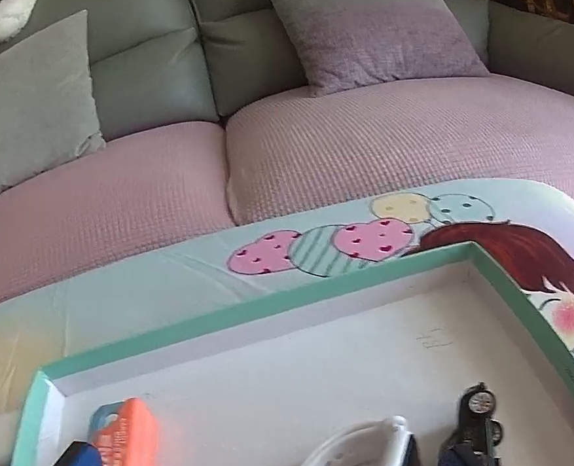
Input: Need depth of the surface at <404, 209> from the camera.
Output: 340 mm
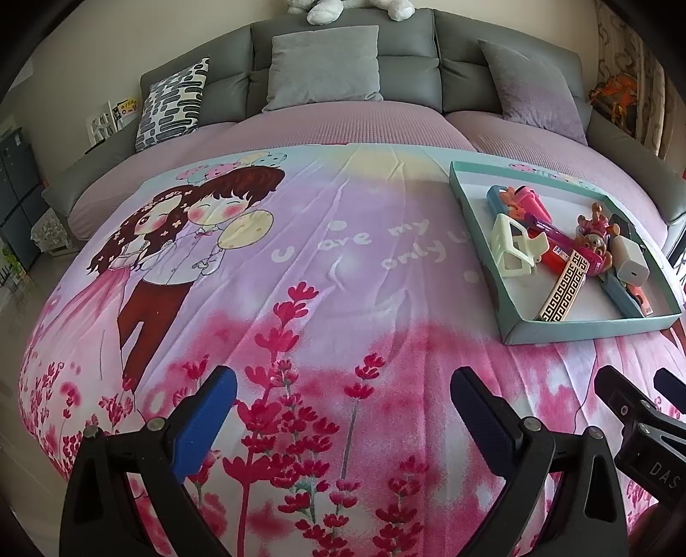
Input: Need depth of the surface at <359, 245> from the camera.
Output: 230 mm
